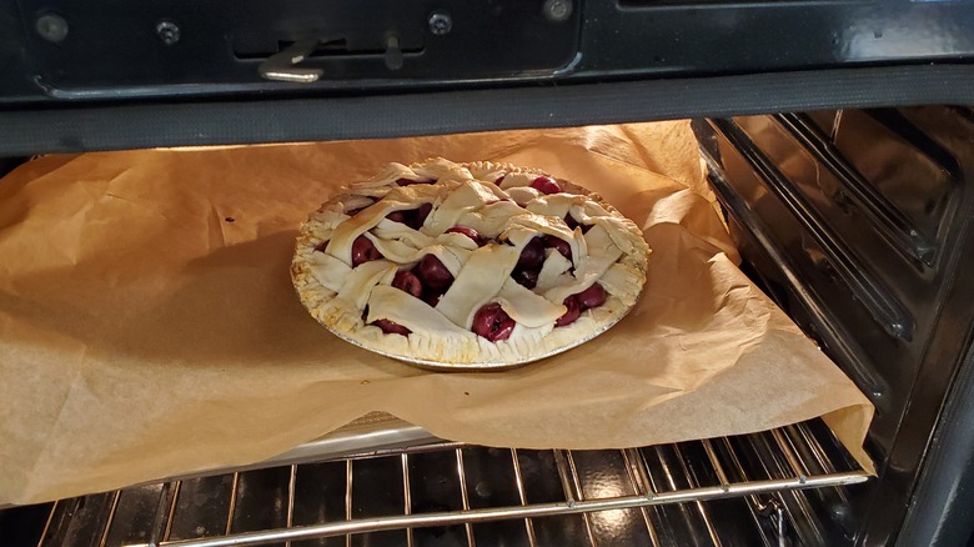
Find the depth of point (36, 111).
51.7 cm.
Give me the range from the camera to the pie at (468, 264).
77.6 cm.
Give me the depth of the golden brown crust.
73.5 cm.
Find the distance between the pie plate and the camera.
72.7 cm.
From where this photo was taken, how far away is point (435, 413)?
69.8 cm.
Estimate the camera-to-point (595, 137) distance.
99.3 cm.
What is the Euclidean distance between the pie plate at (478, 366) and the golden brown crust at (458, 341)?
2.2 cm.
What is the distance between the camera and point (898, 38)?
54.2 cm.
